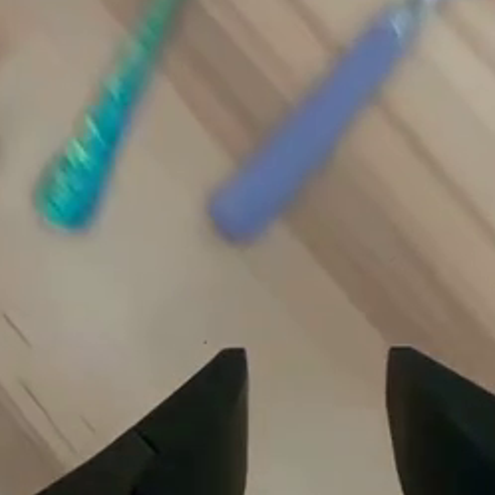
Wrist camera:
Could you tell me the width of the lavender handle near (255, 195) (metres)?
0.017 metres
How long is the lavender handle near (255, 195) physically (metres)?
Roughly 0.097 metres.
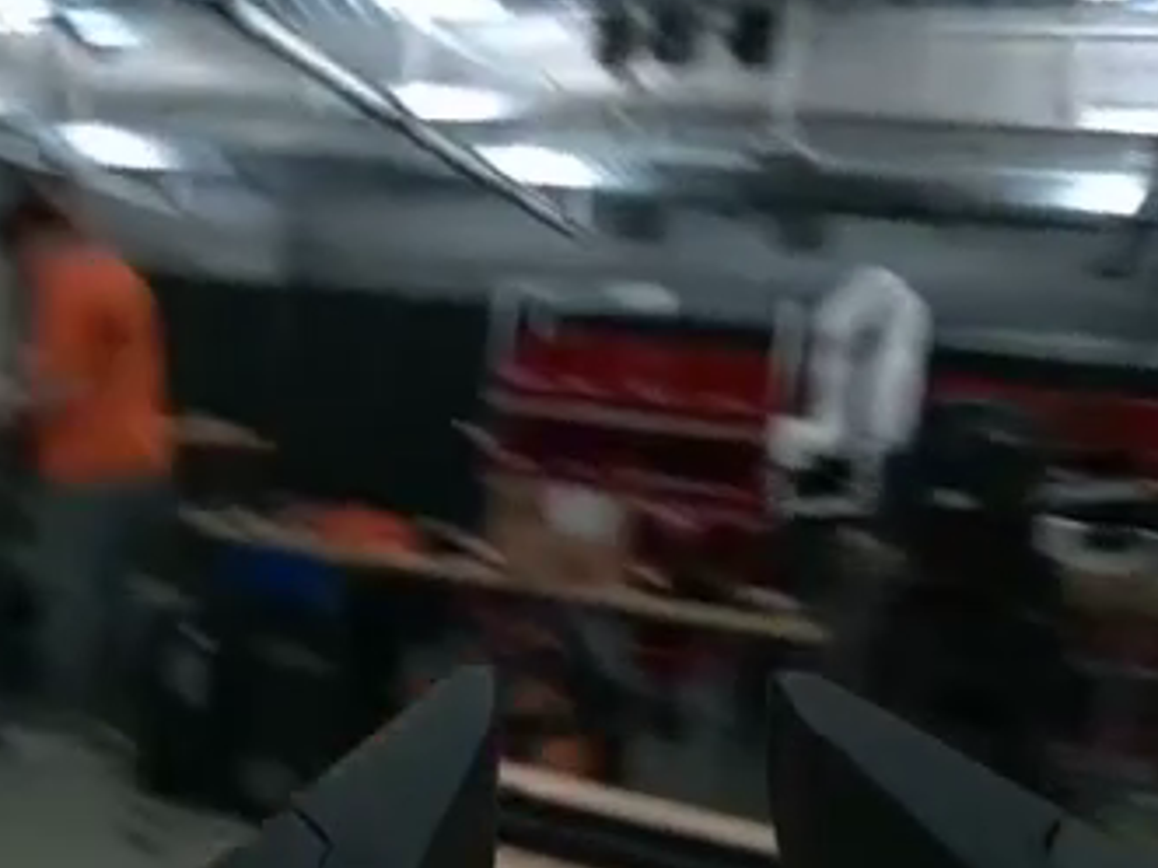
Could you tell me the width of the orange shirt near (96, 334) (metres)?
0.372 metres
How long is the orange shirt near (96, 334) physically (metres)?
Roughly 0.696 metres.
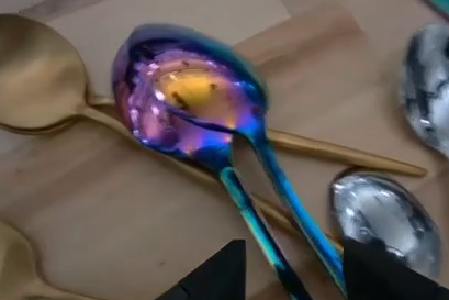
How long is the silver spoon near (380, 213) physically (metres)?
Roughly 0.051 metres.
